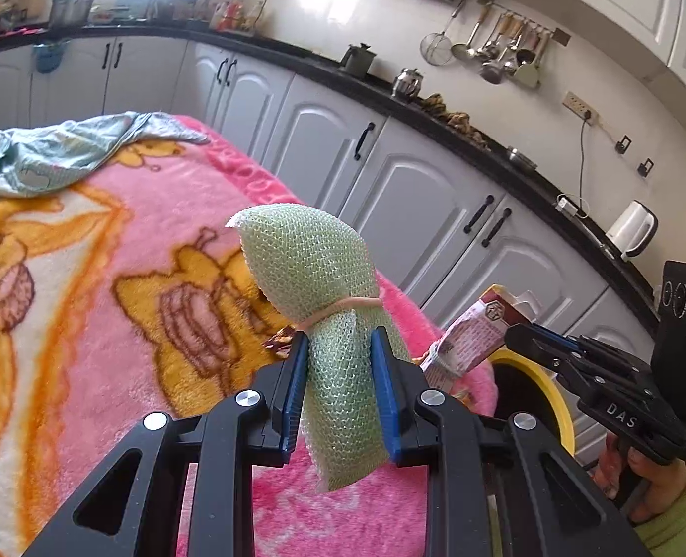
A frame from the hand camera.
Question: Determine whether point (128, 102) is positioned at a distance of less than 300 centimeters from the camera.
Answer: yes

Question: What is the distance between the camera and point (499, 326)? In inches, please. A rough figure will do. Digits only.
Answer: 7

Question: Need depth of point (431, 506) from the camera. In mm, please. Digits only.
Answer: 50

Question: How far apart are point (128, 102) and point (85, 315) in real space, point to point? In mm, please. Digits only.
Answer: 1538

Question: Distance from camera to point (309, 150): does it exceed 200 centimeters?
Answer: no

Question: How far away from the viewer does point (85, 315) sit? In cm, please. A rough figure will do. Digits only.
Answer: 19

